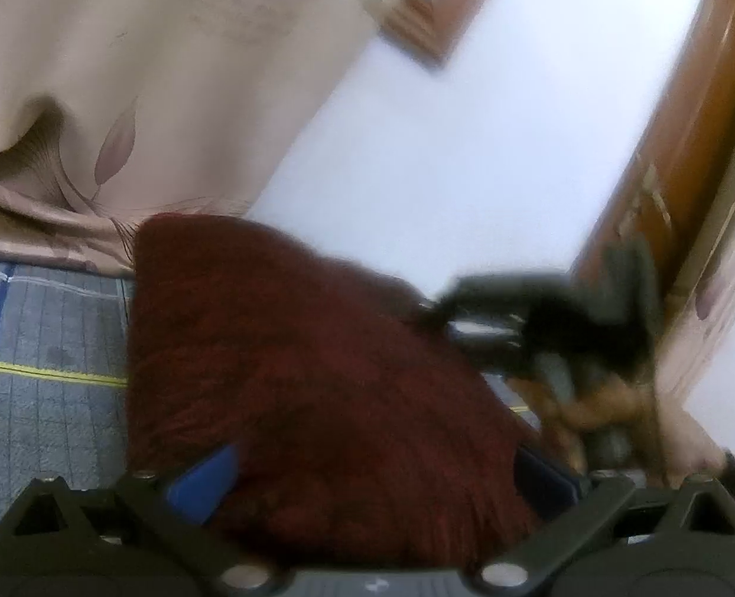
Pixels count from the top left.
the spot at [604, 89] depth estimate	64.2 cm
the spot at [31, 375] depth estimate	20.7 cm
viewer distance to the spot at [72, 146]	30.2 cm
the spot at [580, 111] z-depth	64.3 cm
distance from camera to the spot at [256, 77]	37.8 cm
farther from lens, the spot at [156, 495] or the spot at [358, 15]	the spot at [358, 15]
the spot at [31, 375] → the spot at [156, 495] length	20.6 cm
